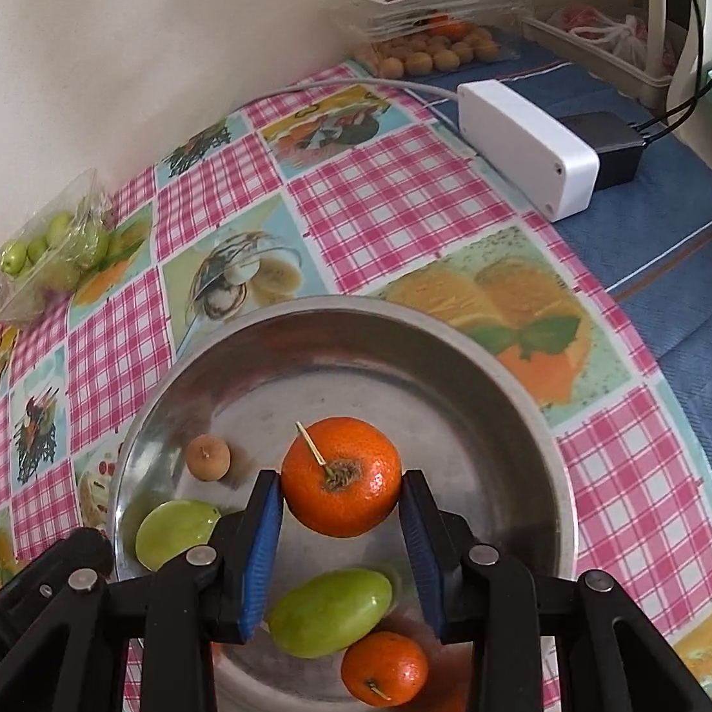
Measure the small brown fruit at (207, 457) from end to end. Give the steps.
True size ≈ 2.6 cm
Edges: (207, 433), (207, 482)
Size in pixels = 482 - 433 = 49 px
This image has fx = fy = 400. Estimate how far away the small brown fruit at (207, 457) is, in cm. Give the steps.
Depth = focal length × true size / size in pixels = 400 × 2.6 / 49 = 21.2 cm
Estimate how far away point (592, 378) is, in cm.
16.8
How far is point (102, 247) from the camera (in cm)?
33.0
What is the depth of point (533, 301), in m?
0.191
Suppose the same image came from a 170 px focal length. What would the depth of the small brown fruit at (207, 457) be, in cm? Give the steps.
Depth = focal length × true size / size in pixels = 170 × 2.6 / 49 = 9.0 cm
